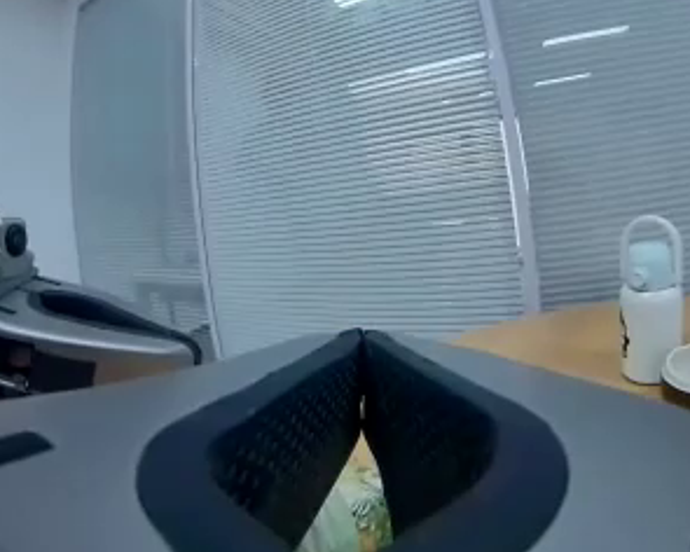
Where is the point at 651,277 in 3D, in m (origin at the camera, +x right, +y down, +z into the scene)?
(0.372, 0.026, 0.358)

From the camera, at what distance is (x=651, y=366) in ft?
1.24

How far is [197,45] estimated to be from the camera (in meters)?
1.11

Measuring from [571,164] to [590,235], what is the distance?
0.583 ft

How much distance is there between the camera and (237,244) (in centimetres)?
121.1

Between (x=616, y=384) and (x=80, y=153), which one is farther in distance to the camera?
(x=80, y=153)

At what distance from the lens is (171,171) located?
1.30m

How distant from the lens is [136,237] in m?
1.49

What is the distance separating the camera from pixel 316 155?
39.48 inches

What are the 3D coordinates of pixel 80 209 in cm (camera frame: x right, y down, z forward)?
(-144.5, -27.6, 168.4)

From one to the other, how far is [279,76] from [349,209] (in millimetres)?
496

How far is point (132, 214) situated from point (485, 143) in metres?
1.49

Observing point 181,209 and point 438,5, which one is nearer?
point 438,5

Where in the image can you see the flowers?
(337, 546)

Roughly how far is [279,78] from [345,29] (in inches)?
10.58

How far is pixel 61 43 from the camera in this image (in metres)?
1.52

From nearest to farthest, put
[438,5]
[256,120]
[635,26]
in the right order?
[635,26] → [438,5] → [256,120]

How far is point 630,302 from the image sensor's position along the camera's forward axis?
1.273 ft
